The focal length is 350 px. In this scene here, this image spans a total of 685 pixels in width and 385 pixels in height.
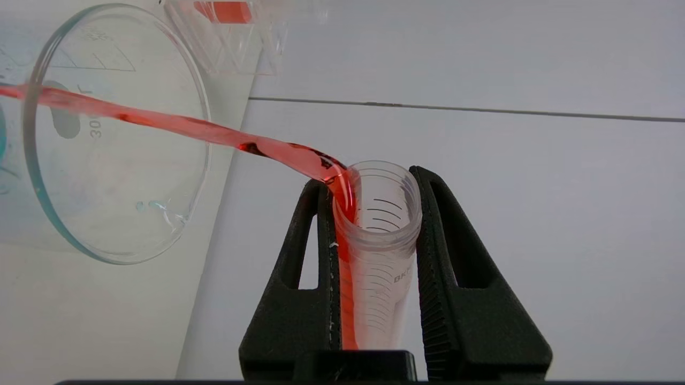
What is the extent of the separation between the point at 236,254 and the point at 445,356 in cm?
31.5

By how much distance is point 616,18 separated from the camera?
0.444 metres

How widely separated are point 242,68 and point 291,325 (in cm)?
29.4

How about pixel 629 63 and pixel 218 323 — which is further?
pixel 629 63

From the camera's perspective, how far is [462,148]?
40.5 cm

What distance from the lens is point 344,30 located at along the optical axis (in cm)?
48.0

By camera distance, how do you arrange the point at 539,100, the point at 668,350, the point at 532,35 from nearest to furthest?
the point at 668,350
the point at 539,100
the point at 532,35

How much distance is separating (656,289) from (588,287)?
0.063 meters

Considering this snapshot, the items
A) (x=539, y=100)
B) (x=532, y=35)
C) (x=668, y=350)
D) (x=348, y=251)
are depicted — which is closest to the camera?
(x=348, y=251)

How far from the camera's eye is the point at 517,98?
1.379 ft

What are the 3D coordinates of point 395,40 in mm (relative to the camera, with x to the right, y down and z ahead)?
(67, -210, 467)

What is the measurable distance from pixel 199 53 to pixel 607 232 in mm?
439

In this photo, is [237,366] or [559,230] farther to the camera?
[559,230]

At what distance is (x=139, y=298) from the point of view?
26.6cm

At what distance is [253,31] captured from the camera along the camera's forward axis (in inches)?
11.51

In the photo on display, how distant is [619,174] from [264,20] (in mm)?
398

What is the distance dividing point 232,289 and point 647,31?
0.587 meters

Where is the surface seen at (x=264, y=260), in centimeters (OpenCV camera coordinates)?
(-8.7, 6.8, 37.4)

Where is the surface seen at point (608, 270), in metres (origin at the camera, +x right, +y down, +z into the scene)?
(0.264, 0.073, 0.346)

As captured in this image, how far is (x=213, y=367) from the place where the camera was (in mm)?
339

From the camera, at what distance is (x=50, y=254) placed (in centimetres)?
19.0

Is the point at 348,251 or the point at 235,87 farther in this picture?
the point at 235,87

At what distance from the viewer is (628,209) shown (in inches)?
14.38
